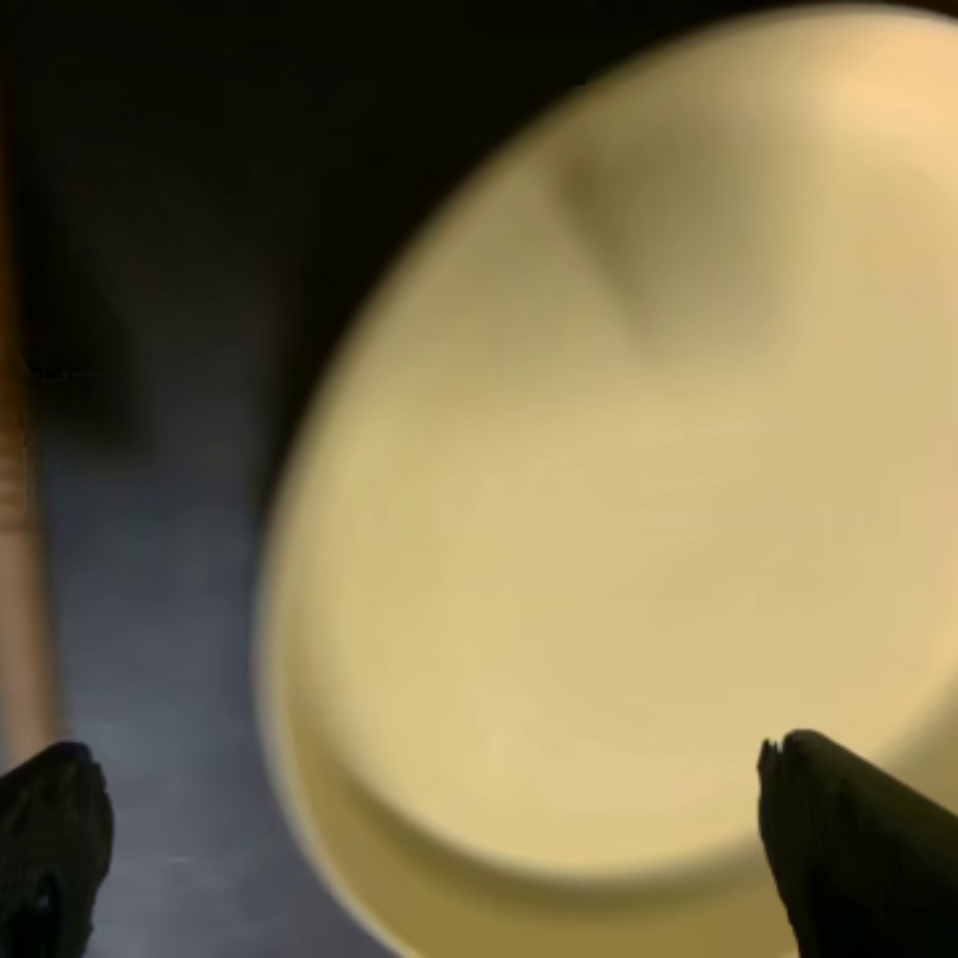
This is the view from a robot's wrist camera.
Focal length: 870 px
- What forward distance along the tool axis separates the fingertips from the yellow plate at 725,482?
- 3.0 in.
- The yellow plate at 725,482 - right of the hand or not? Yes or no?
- Yes.
